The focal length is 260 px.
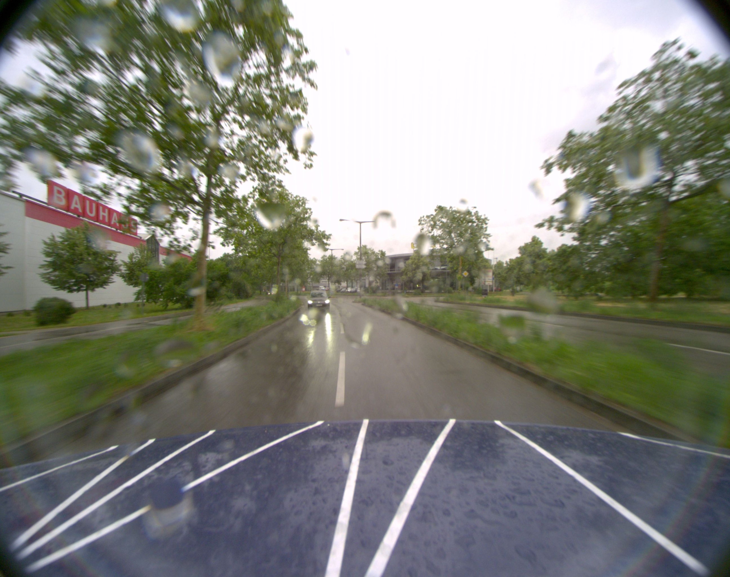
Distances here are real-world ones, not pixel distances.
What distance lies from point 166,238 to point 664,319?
19.9 meters

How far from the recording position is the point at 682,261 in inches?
821

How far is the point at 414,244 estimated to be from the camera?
250 ft

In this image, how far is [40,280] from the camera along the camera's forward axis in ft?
70.5

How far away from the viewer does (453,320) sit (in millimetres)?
9720

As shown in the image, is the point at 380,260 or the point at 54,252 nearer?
the point at 54,252

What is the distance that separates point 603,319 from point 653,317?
1455 millimetres

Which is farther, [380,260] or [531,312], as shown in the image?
[380,260]

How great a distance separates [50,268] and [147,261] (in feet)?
29.8

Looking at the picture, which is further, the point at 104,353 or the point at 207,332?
the point at 207,332

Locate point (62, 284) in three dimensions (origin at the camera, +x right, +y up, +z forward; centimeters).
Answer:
(-2330, 56, 1965)

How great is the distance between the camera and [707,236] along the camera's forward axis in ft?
56.7

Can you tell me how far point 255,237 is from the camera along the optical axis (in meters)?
22.5

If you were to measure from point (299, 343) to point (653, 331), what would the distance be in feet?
39.6

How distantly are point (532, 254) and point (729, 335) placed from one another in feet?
139

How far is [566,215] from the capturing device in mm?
13616

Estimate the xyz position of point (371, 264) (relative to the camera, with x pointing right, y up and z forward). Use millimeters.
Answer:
(1160, 6486, 62110)

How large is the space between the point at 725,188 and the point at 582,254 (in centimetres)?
1352

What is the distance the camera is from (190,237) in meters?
11.6

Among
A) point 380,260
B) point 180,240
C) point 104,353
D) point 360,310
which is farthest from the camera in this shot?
point 380,260

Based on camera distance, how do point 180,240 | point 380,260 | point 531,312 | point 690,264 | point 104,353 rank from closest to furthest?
point 104,353 → point 180,240 → point 531,312 → point 690,264 → point 380,260

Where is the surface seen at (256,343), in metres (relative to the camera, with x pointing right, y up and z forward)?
(-3.78, -1.77, 8.81)

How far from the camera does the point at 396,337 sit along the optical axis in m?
8.76
